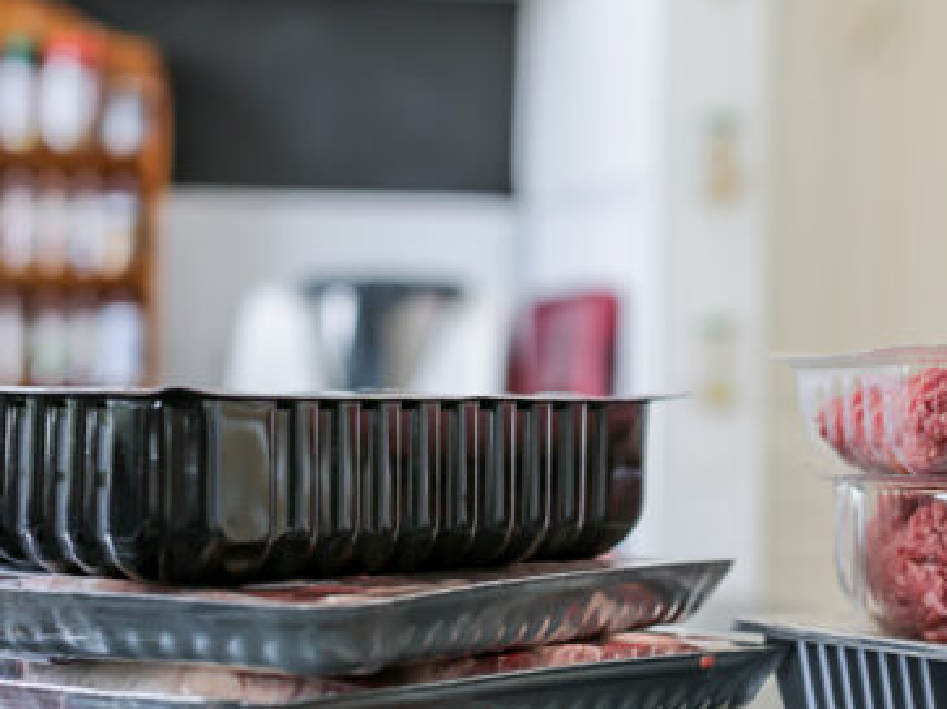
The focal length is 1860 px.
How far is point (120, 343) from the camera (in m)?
2.744
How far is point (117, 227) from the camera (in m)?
2.732
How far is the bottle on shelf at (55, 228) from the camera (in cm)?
272.9
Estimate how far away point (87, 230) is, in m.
2.738
